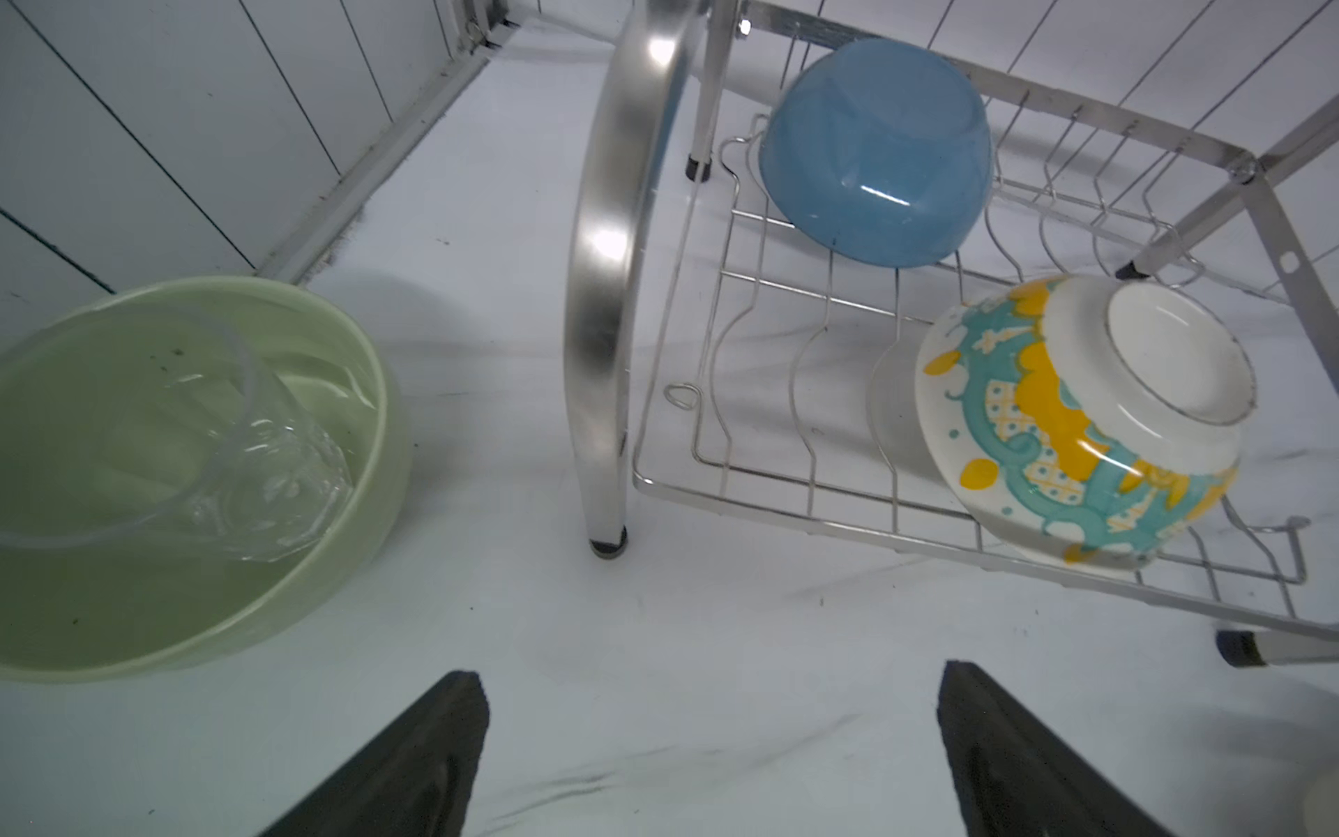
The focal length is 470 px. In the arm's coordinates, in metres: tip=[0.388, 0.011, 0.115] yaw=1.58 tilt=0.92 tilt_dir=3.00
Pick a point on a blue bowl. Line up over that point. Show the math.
Blue bowl: at (876, 144)
Going straight down, the gripper lands at: (644, 670)
Error right in the image ≈ 0.081 m
Error up in the image ≈ 0.187 m
Image right, in the arm's axes = (cos(yaw), sin(yaw)) = (cos(1.58), sin(1.58)) = (-0.009, 1.000)
Image up, in the arm's axes = (-sin(yaw), cos(yaw)) = (-1.000, -0.009)
Move = error right × image right + error up × image up = 0.081 × (-0.009, 1.000) + 0.187 × (-1.000, -0.009) = (-0.188, 0.079) m
Goal = tip + move = (0.388, 0.011) + (-0.188, 0.079) = (0.200, 0.090) m
Distance to move = √((-0.188)² + 0.079²) = 0.204 m
Lined up before moving (within 0.02 m)? 0.204 ≥ 0.02, so no
